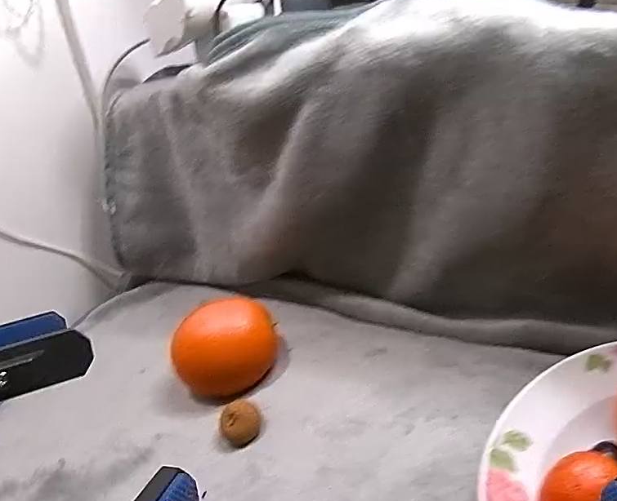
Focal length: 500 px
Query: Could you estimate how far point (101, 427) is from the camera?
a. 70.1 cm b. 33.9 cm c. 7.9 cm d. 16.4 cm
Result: b. 33.9 cm
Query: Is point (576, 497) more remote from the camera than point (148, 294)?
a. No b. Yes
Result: a. No
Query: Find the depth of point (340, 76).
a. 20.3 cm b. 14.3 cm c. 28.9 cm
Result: c. 28.9 cm
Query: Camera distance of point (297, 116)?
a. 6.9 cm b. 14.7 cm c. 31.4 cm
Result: c. 31.4 cm
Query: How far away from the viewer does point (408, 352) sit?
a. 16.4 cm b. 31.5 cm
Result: b. 31.5 cm
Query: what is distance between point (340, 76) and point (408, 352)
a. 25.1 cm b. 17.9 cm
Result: b. 17.9 cm
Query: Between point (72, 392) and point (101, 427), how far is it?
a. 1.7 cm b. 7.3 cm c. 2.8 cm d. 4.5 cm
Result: b. 7.3 cm
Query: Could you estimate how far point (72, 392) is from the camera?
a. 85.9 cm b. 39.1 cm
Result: b. 39.1 cm
